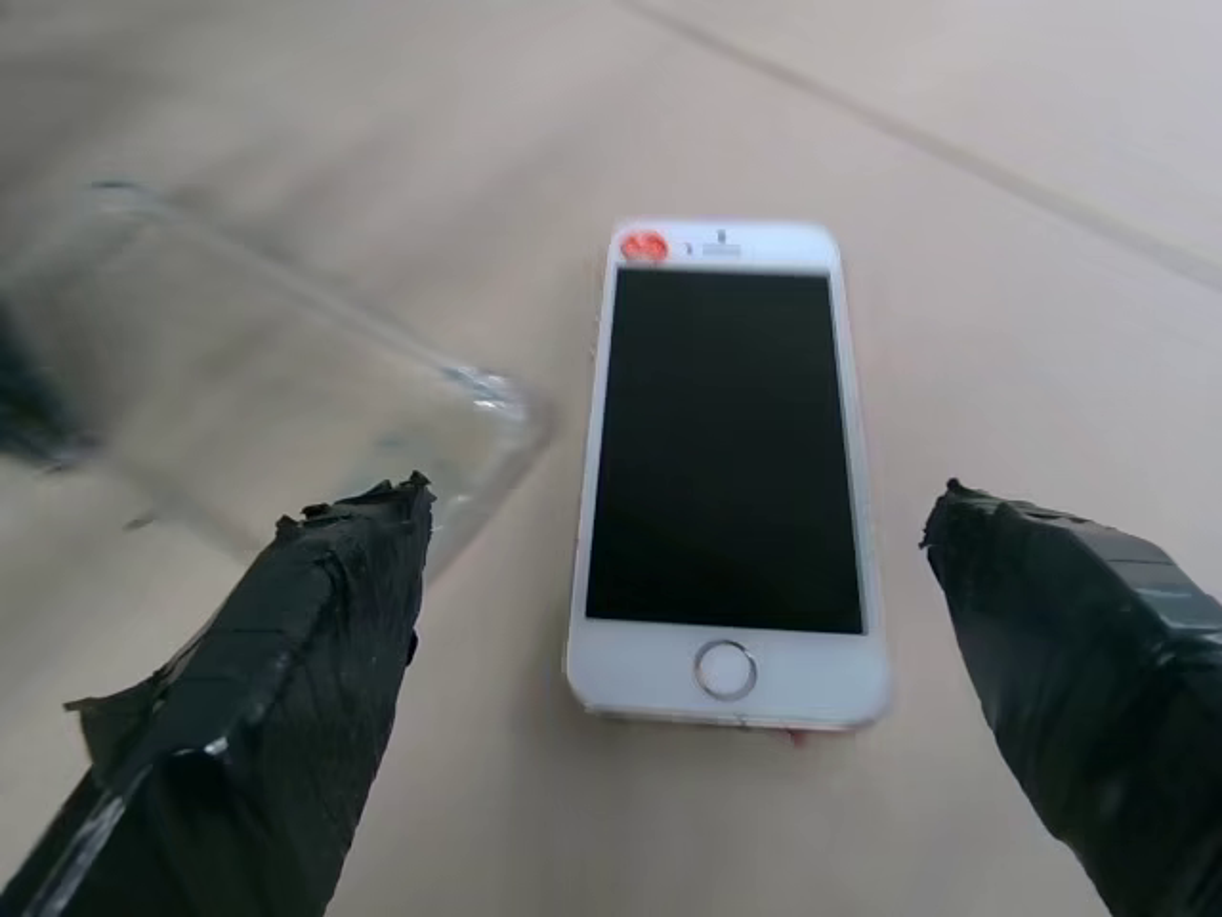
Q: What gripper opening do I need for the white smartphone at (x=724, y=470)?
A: Approximately 2.1 in.
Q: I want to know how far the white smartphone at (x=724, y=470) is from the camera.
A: Somewhere near 5.8 in.
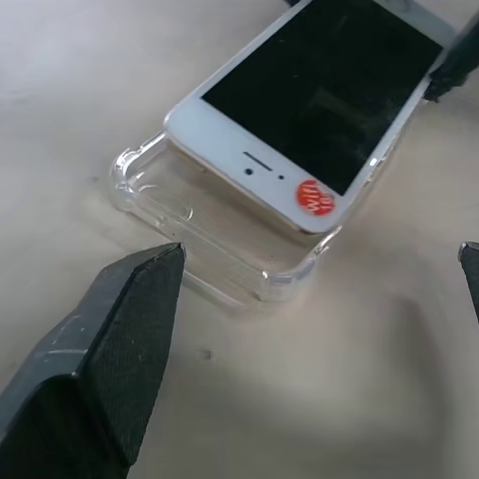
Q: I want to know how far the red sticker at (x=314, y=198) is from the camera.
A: Somewhere near 4.4 in.
